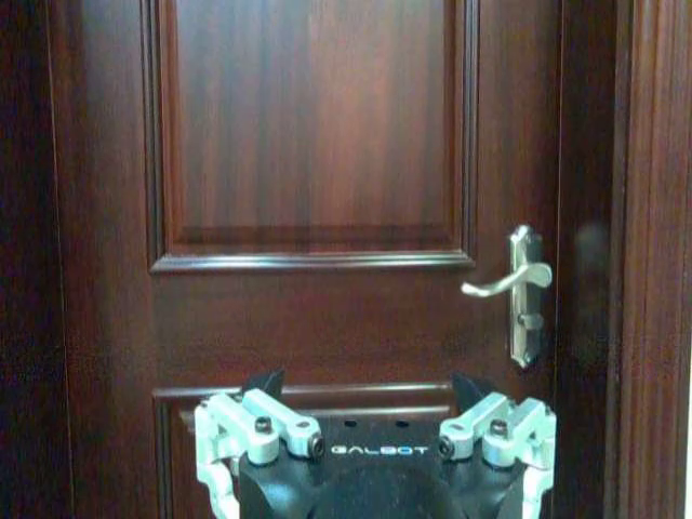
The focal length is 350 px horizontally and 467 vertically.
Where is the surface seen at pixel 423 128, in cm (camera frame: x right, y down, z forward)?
(10.1, -14.0, 49.8)

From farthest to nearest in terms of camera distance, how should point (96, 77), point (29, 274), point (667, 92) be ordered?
point (96, 77)
point (29, 274)
point (667, 92)

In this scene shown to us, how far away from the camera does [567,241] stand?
0.484 m

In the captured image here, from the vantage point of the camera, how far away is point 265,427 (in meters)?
0.163

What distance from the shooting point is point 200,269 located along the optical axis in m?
0.496

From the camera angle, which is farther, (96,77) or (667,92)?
(96,77)

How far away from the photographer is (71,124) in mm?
477

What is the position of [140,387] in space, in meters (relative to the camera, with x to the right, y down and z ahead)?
(-0.303, 0.137, 0.501)

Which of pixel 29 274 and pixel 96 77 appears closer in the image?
pixel 29 274

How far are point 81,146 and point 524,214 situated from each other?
62.2cm

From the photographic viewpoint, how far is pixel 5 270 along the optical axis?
1.351 ft

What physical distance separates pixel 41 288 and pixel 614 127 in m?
0.724

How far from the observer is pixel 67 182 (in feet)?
1.575

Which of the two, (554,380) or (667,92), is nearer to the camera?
(667,92)

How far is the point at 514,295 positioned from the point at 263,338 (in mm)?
362

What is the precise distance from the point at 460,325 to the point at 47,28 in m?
0.634

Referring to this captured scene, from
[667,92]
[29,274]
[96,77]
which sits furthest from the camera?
[96,77]

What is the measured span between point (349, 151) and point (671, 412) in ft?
1.477

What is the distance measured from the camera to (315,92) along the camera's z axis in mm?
495

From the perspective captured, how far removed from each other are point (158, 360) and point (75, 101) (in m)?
0.288

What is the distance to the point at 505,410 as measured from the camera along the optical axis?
6.61 inches

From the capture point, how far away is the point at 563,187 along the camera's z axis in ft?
1.602

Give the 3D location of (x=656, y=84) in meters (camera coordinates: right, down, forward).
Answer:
(0.334, -0.143, 0.386)
